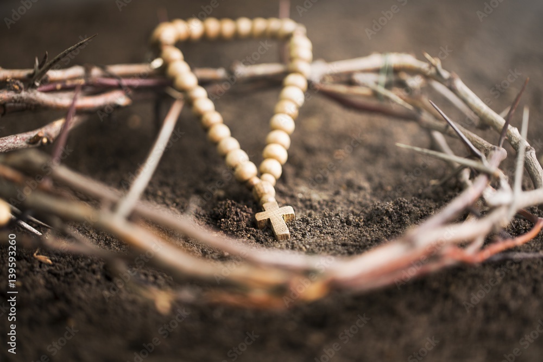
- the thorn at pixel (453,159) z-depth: 209 mm
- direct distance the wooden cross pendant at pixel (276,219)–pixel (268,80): 99 mm
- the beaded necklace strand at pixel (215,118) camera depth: 271 mm
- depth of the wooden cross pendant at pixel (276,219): 241 mm
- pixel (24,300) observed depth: 213 mm
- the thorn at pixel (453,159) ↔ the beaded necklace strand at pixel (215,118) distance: 114 mm
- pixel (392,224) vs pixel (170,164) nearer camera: pixel (392,224)
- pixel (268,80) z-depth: 311 mm
